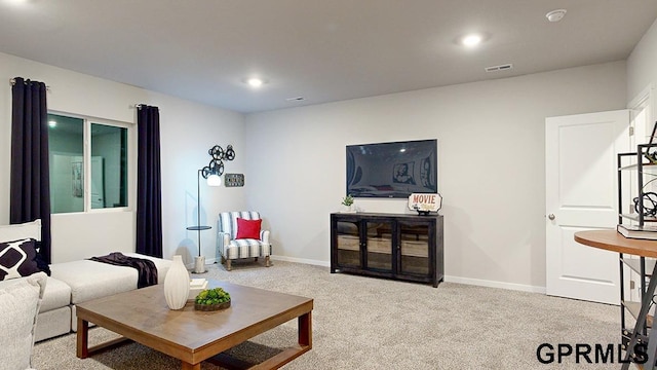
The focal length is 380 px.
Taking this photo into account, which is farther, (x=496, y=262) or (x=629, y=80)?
(x=496, y=262)

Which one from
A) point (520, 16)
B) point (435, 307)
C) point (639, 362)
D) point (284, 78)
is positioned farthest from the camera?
point (284, 78)

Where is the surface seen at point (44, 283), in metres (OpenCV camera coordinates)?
(-1.04, 0.36, 1.40)

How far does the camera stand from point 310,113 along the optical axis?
239 inches

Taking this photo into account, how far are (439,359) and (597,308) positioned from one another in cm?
213

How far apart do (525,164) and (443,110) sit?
3.90 feet

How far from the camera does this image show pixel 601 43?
3.51 meters

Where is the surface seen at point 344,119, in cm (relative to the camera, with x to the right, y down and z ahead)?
(24, -98, 576)

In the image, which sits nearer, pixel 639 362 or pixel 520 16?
pixel 639 362

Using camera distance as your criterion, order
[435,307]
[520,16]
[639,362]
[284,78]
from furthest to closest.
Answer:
[284,78]
[435,307]
[520,16]
[639,362]

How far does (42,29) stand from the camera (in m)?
3.17

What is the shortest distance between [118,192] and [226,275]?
1.77m

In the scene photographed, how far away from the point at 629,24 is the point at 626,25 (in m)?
0.02

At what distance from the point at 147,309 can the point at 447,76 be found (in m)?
3.88

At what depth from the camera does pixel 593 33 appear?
3287 millimetres

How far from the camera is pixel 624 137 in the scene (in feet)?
12.4

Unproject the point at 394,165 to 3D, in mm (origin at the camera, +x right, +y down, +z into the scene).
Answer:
(916, -263, 5312)

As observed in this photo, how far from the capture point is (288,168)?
20.7ft

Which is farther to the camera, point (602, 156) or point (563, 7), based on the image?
point (602, 156)

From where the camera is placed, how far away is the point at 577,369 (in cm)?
252

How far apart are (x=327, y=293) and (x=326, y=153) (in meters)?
2.34

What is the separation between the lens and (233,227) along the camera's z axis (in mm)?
6047

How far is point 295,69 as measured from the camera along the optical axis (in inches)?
167
